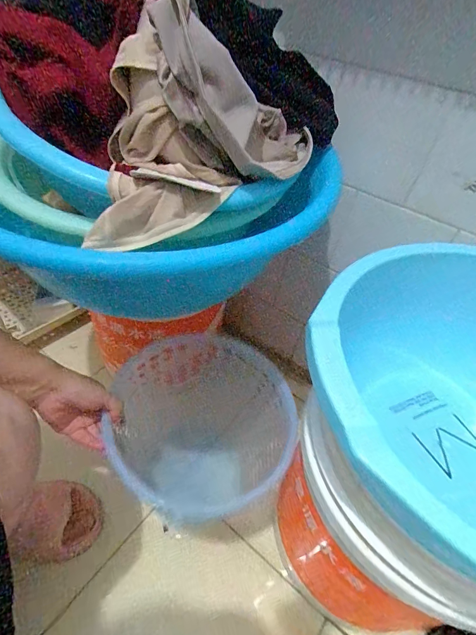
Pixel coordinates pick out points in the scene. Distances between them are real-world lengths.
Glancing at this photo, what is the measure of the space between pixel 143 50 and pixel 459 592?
51.5 cm

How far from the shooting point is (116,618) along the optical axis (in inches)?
20.60

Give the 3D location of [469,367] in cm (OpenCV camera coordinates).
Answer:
(27.8, 5.9, 44.7)

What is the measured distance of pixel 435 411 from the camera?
452 millimetres

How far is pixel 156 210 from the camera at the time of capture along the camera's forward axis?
0.963ft

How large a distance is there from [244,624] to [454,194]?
67.8 cm

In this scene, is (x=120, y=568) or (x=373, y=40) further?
(x=120, y=568)

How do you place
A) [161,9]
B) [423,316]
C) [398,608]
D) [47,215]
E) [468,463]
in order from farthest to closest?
[398,608] > [423,316] > [468,463] > [47,215] > [161,9]

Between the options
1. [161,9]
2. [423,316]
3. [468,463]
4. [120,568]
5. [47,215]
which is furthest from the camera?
[120,568]

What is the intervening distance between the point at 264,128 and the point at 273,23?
16.2 cm

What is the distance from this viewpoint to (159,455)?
67.6 centimetres

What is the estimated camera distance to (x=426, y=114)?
46.3 centimetres

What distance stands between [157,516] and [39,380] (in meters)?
0.353

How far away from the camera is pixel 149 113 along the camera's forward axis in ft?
0.989

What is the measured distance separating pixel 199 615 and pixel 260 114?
0.677 m

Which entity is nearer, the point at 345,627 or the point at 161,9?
the point at 161,9

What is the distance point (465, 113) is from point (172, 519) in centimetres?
72.7

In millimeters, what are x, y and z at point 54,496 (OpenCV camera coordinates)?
(-294, 283, 569)

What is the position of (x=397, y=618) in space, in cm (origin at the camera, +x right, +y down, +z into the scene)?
(21.5, 40.8, 51.2)

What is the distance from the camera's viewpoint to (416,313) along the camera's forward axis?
45.7 cm

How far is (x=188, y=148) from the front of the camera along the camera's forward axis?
0.319 meters

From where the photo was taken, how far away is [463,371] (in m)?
0.450

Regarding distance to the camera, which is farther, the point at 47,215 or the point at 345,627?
the point at 345,627
